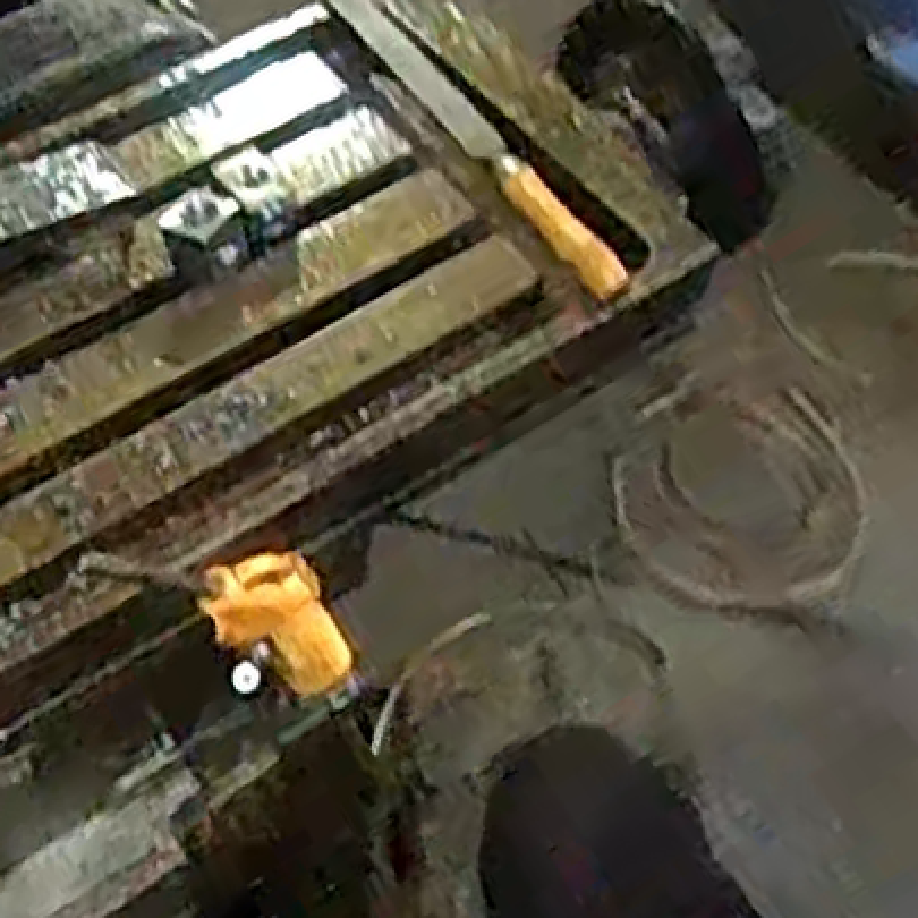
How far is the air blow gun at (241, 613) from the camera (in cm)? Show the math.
Opposite edges: (79, 560), (357, 685)
True span: about 12.2 cm
Span in pixels = sqrt((357 - 79)^2 + (685 - 560)^2) = 305 px
Focal length: about 1400 px
Depth = focal length * true span / span in pixels = 1400 * 12.2 / 305 = 56.0 cm
